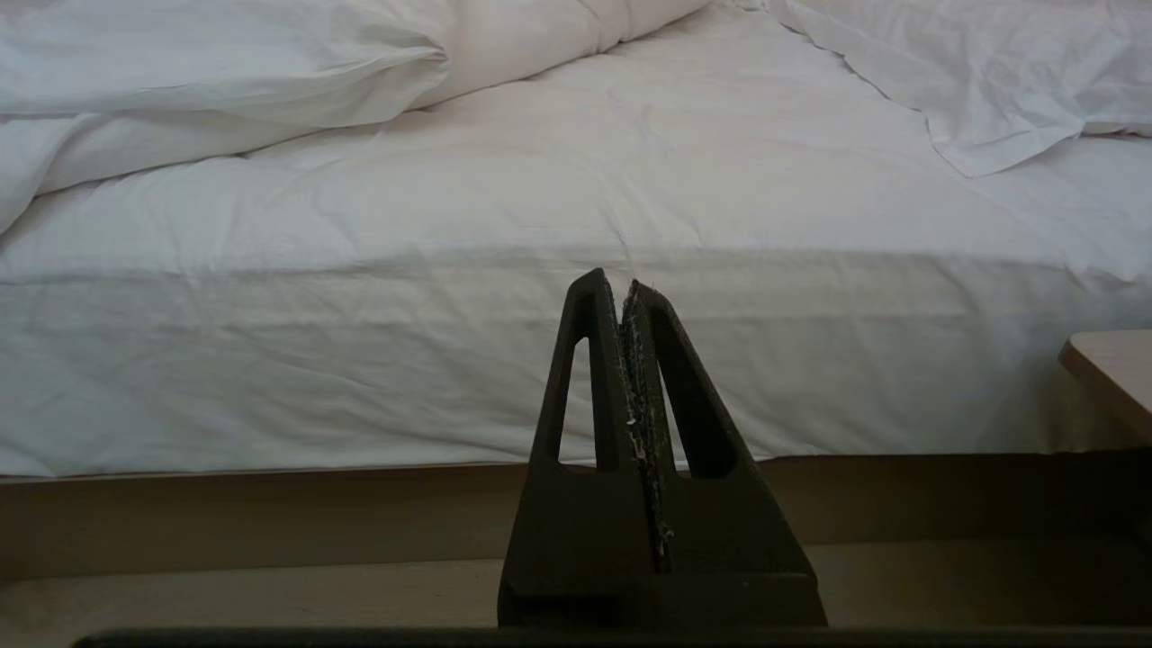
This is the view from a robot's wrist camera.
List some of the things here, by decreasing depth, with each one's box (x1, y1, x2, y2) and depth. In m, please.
1. white pillow: [770, 0, 1152, 176], 0.519 m
2. white pillow: [0, 0, 455, 127], 0.516 m
3. white blanket: [0, 0, 706, 232], 0.478 m
4. white bed: [0, 5, 1152, 476], 0.472 m

